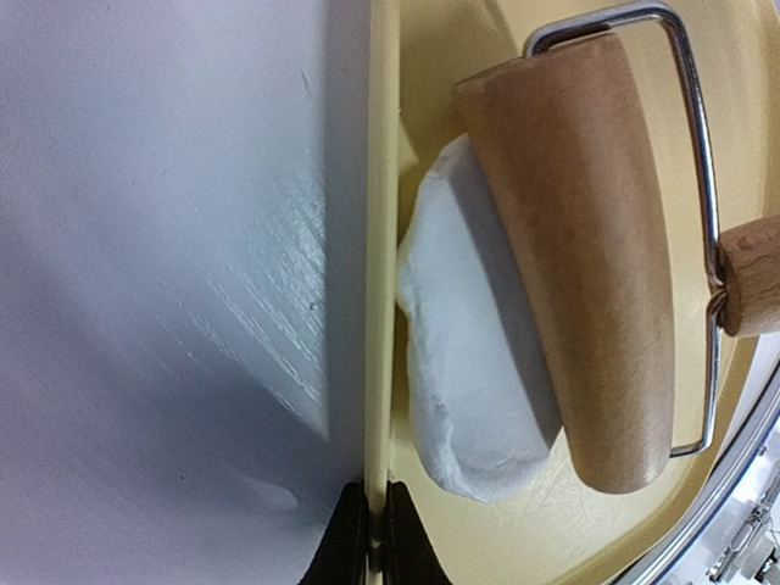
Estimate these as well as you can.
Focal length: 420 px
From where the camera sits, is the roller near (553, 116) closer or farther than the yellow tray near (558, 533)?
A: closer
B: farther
A
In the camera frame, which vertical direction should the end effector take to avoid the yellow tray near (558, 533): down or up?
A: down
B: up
B
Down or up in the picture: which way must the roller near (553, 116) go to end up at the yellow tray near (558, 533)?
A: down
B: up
A
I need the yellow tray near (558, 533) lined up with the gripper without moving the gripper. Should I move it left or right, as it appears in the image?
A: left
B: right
A
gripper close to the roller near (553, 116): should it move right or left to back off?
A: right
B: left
B
